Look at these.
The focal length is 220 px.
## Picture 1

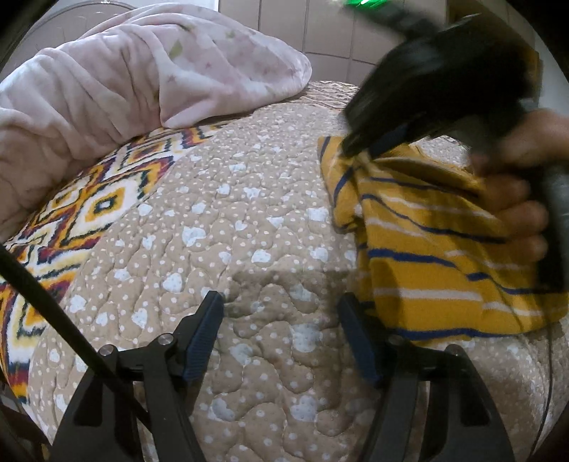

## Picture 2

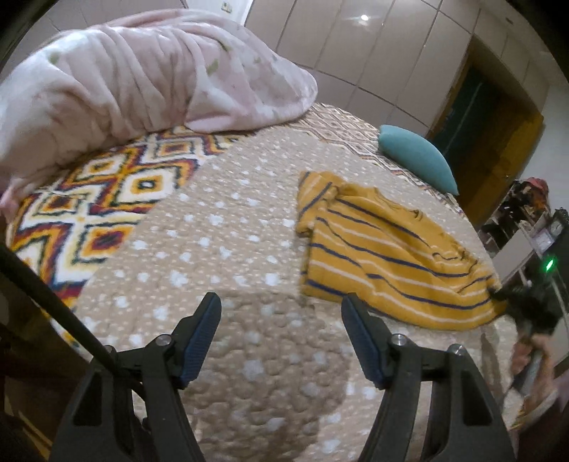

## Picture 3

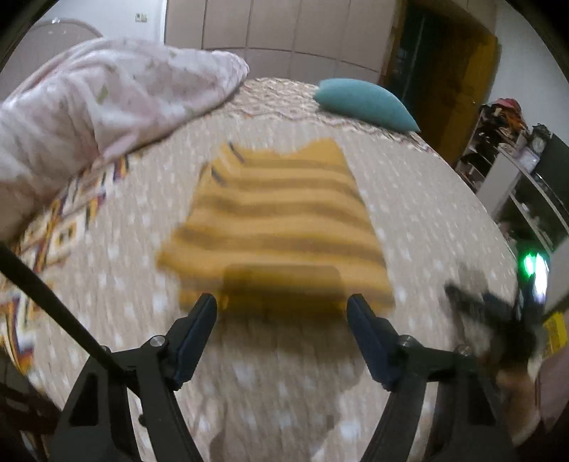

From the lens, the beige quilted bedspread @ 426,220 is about 323 mm away.
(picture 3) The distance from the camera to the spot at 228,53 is 769 mm.
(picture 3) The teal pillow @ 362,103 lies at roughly 641 mm from the camera.
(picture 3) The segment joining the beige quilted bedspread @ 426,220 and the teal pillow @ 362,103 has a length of 553 mm.
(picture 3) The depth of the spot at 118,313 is 162 mm.
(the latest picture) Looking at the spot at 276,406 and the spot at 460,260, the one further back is the spot at 460,260.
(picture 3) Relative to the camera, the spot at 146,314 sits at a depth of 170 mm.
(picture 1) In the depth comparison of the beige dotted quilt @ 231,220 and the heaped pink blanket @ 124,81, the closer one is the beige dotted quilt.
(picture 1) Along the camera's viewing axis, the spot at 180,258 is 128 mm out.
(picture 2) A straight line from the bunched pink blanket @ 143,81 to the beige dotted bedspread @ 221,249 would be 353 mm long.
